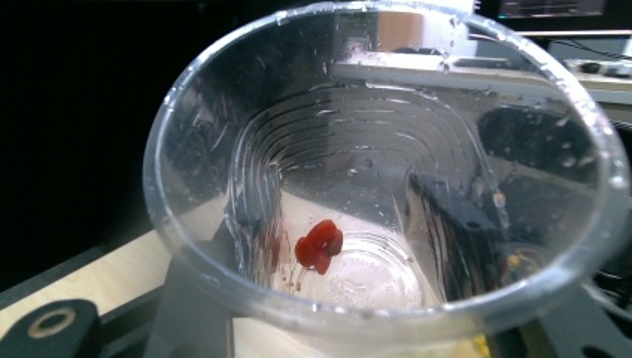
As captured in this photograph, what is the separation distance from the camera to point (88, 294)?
434mm

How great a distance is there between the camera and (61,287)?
44.6cm

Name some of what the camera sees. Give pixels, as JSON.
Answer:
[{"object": "cup", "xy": [373, 149]}]

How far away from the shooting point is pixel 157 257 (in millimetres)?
499
